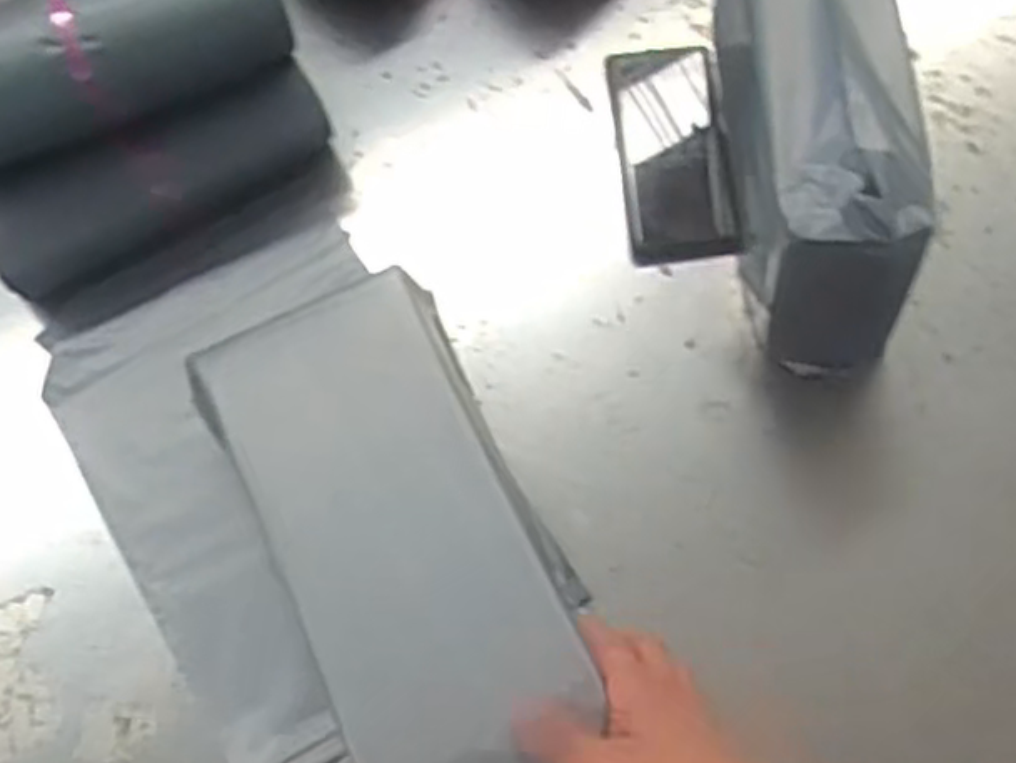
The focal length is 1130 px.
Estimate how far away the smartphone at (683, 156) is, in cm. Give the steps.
Edge pixels: (659, 48), (690, 261)
True size across the view ≈ 15.0 cm
Size in pixels = √((690 - 659)² + (261 - 48)²) = 215 px
Distance = focal length × true size / size in pixels = 1130 × 15.0 / 215 = 78.8 cm
